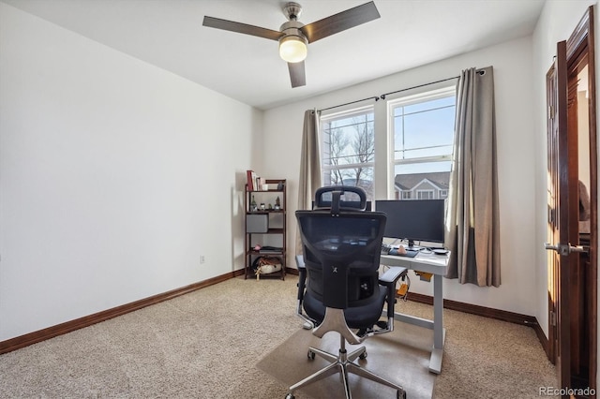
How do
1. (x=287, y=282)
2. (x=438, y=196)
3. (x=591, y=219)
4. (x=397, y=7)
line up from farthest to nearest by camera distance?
1. (x=287, y=282)
2. (x=438, y=196)
3. (x=397, y=7)
4. (x=591, y=219)

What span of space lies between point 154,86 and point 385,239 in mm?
3298

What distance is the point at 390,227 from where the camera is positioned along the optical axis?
2.50m

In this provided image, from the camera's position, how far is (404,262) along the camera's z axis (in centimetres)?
195

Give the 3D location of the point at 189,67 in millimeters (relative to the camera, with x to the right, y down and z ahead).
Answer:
(-1303, -1558, 3027)

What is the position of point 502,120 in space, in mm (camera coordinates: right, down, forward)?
(2003, -782, 2525)

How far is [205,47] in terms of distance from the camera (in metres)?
2.60

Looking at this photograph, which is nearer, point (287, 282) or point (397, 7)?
point (397, 7)

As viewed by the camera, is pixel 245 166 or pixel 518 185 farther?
pixel 245 166

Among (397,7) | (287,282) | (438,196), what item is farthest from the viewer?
(287,282)

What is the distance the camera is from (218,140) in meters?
3.78

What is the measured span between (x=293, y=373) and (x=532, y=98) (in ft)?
10.2

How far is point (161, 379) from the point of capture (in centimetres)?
171

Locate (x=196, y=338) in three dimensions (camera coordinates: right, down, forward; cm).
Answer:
(-90, 121, 222)

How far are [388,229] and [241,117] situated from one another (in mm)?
2922

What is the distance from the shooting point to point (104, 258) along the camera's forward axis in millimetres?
2566

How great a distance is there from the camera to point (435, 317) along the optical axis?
6.44 feet

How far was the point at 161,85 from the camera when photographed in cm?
308

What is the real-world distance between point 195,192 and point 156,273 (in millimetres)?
1110

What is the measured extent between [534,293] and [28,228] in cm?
450

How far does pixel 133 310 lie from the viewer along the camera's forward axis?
9.03ft

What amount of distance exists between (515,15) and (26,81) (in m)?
4.11

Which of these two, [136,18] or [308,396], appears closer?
[308,396]
